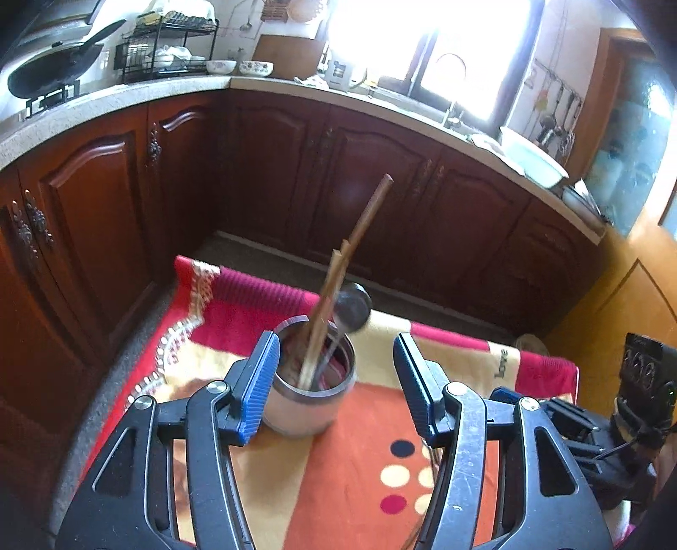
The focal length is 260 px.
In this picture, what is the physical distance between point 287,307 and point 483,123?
4.702ft

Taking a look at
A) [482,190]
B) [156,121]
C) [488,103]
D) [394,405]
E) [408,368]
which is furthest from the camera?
[488,103]

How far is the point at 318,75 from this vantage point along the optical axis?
101.2 centimetres

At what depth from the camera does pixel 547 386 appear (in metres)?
0.368

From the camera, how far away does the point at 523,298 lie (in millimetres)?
1027

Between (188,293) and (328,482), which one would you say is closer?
(328,482)

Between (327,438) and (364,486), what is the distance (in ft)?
0.260

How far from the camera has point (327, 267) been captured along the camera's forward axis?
118.3cm

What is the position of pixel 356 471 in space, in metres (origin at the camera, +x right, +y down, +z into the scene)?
(0.026, 0.232, 0.250)

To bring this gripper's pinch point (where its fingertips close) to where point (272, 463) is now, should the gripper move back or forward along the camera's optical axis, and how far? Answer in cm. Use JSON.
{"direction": "forward", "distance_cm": 10.5}

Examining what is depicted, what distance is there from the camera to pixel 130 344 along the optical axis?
662mm

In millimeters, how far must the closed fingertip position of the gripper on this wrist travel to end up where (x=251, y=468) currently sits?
221

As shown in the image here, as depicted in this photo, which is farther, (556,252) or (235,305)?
(556,252)

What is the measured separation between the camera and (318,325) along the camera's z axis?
23.3cm

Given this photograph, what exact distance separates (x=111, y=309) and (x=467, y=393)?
86.2 centimetres

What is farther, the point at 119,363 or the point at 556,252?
the point at 556,252

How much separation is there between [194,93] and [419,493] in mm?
1063

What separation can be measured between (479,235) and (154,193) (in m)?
1.152

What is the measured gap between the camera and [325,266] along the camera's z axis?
1178 millimetres

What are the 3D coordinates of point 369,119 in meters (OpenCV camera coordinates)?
(0.113, -0.515, 0.734)

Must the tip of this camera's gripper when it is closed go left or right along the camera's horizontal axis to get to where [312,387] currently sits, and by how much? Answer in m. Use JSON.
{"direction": "left", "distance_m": 0.021}

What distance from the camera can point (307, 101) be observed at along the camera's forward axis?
726mm

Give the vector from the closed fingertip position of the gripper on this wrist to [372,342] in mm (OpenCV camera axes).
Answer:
(53, 56, 224)

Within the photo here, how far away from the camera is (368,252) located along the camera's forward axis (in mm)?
1081

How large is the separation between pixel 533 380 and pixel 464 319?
0.889m

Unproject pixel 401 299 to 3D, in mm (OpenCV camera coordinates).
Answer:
(315, 104, 1204)

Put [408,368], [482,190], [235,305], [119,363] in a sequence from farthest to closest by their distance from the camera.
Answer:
[482,190] > [119,363] > [235,305] > [408,368]
